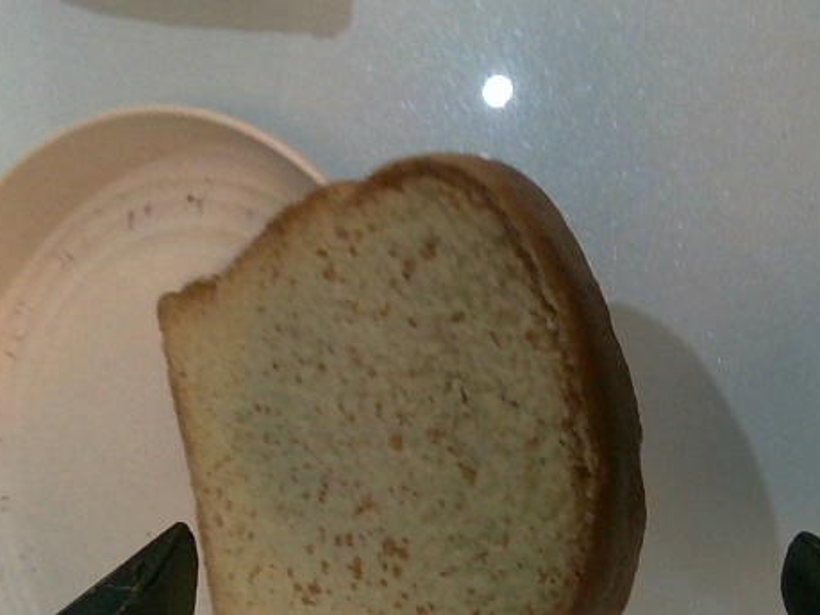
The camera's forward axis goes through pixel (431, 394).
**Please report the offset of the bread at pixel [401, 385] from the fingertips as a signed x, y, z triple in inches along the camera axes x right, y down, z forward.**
(-0.5, -1.0, 1.7)

